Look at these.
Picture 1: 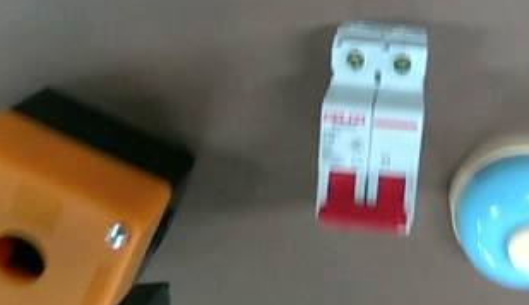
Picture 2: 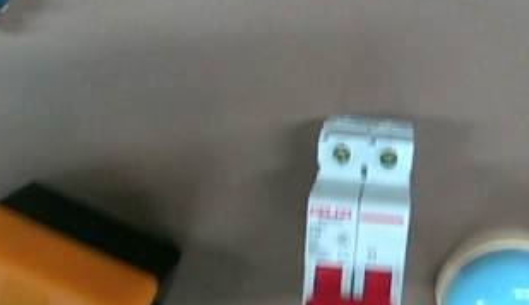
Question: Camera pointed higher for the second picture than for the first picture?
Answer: yes

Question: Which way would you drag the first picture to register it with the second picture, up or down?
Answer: down

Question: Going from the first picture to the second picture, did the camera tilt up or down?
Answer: up

